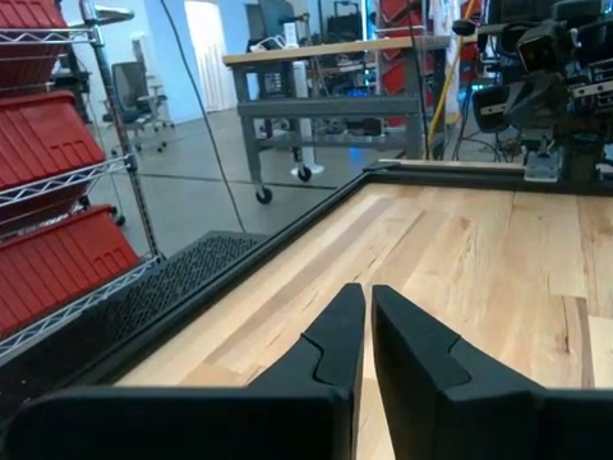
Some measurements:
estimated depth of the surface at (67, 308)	106.9 cm
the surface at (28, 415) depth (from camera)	3.5 cm
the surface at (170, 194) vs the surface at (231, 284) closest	the surface at (231, 284)
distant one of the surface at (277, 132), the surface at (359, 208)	the surface at (277, 132)
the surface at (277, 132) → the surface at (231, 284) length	272.9 cm
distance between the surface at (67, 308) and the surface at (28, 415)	119.8 cm
